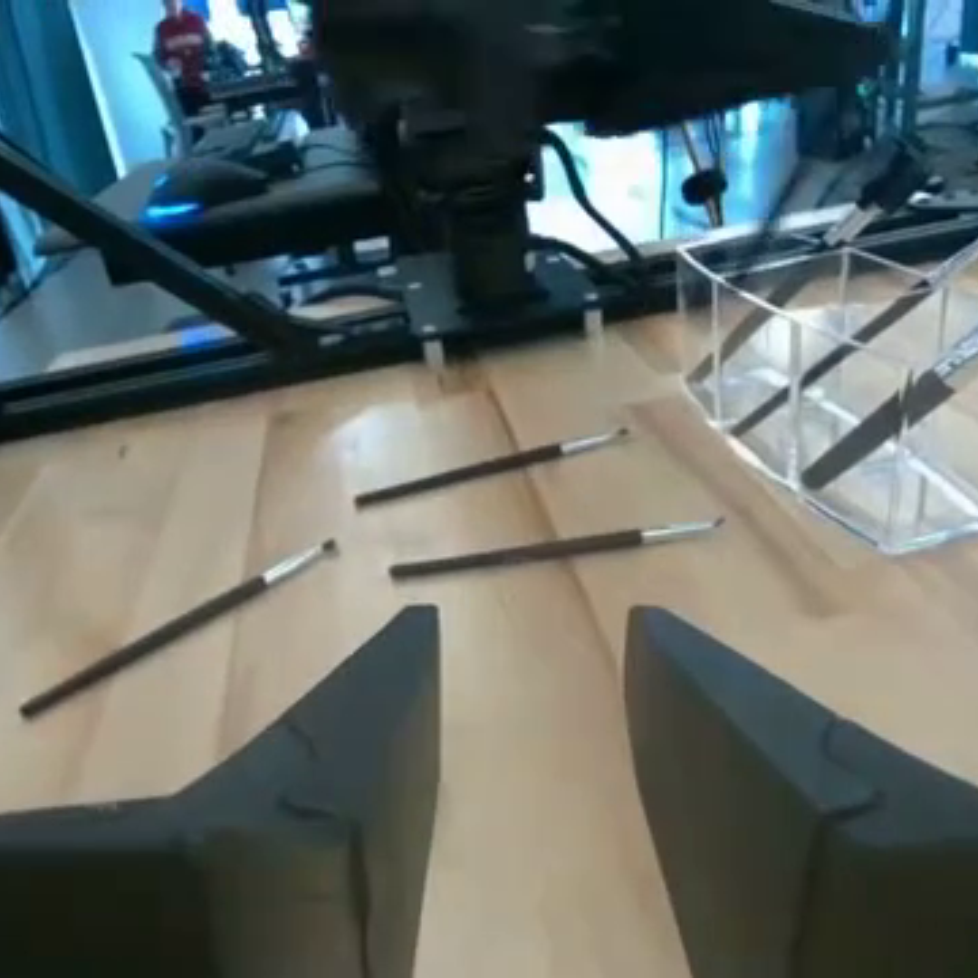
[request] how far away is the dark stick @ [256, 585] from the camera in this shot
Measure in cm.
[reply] 37.0 cm
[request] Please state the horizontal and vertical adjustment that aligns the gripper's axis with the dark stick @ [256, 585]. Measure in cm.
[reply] Left: 9.5 cm, down: 11.0 cm
